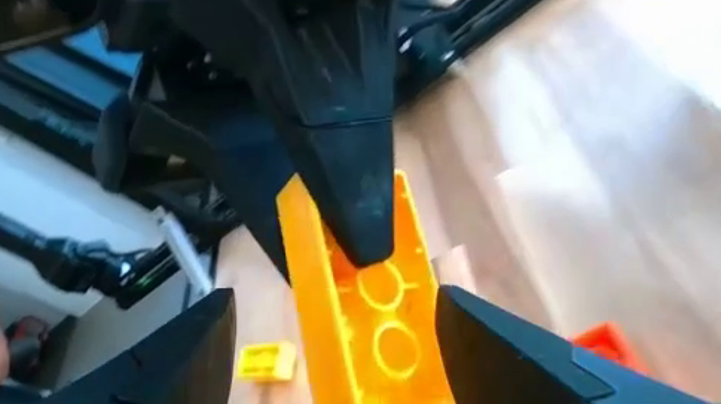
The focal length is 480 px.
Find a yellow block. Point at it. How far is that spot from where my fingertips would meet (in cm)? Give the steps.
Where the fingertips would meet: at (339, 307), depth ≈ 10.9 cm
Yellow block: at (266, 360), depth ≈ 48.0 cm
Ahead = object depth - fingertip depth = 48.0 - 10.9 = 37.1 cm
Right of the fingertips ≈ -3.6 cm
Down from the fingertips ≈ 11.6 cm
Distance = √(ahead² + right² + down²) = √(37.1² + (-3.6)² + 11.6²) = 39.0 cm
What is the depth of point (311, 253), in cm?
12.2
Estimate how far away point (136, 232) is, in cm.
302.5
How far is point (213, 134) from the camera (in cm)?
16.5
